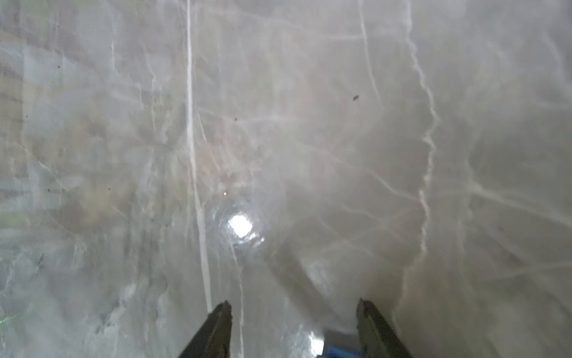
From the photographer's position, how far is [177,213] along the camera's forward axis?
142 millimetres

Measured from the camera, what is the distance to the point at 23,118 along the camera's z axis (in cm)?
21.9

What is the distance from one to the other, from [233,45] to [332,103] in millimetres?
59

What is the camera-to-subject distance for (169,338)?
14.5cm

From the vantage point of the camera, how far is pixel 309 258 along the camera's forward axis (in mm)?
109

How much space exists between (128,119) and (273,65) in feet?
0.33

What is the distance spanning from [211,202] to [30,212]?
18.8cm

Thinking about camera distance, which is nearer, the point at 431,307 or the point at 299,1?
the point at 431,307

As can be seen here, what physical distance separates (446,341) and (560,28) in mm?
99

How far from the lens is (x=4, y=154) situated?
23.3 cm

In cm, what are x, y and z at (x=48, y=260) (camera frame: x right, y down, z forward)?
(-17.9, 5.7, 20.0)

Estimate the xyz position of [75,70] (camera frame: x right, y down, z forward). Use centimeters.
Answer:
(-15.0, -7.3, 18.5)

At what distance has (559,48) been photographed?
74 millimetres

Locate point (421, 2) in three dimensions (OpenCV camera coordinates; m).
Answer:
(0.049, -0.060, 0.090)

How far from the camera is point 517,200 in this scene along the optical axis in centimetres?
7.9

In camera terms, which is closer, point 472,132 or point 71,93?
point 472,132

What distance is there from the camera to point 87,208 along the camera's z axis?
0.18 metres

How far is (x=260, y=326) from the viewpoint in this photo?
12.0cm

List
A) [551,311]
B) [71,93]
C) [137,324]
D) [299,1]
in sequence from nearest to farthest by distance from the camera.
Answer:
[551,311]
[299,1]
[137,324]
[71,93]

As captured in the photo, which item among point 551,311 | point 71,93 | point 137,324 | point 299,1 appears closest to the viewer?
point 551,311

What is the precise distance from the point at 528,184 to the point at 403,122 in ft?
0.14

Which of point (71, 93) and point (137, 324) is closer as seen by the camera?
point (137, 324)

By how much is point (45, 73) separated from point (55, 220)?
0.11 meters
